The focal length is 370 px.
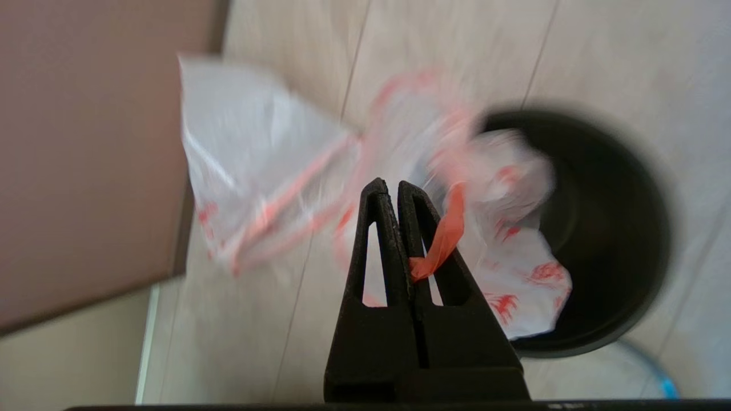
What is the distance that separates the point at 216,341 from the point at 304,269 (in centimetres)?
30.8

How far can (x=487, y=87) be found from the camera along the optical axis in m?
0.609

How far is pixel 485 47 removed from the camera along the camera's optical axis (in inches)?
23.71

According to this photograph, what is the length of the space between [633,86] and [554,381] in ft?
1.572

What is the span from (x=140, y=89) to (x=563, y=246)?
0.741 m

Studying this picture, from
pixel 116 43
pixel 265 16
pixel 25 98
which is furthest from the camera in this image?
pixel 265 16

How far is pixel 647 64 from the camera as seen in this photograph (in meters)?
0.513

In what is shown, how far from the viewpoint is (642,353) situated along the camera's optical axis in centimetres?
55.4

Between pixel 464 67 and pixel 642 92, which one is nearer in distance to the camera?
pixel 642 92

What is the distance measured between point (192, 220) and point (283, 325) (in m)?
0.305

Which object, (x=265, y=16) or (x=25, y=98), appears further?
(x=265, y=16)

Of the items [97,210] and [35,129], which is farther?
[97,210]

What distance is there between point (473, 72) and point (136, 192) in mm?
646

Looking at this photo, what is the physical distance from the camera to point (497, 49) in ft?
1.956

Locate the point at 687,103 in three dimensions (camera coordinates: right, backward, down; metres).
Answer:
(0.445, -0.499, -0.142)

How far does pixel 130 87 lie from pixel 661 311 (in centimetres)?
92.1

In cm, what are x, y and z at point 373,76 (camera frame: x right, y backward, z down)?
(1.2, -65.6, -23.3)

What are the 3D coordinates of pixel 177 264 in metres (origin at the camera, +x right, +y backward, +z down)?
(-0.429, -0.829, 0.132)

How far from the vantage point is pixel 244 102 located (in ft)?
1.842

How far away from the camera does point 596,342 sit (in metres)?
0.328

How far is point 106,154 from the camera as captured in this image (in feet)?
2.017

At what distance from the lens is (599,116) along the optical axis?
0.543 metres

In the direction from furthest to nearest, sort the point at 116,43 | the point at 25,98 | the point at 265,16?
the point at 265,16 → the point at 116,43 → the point at 25,98
